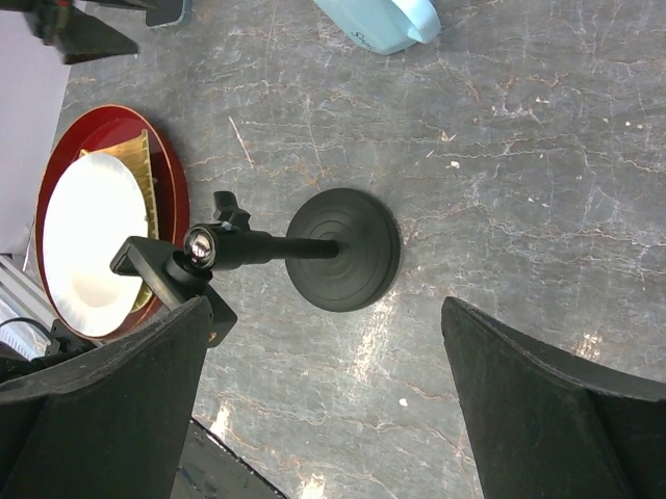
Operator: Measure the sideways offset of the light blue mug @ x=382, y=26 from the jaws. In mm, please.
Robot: 41 mm right
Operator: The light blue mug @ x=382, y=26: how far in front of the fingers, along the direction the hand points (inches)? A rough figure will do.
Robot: 9 in
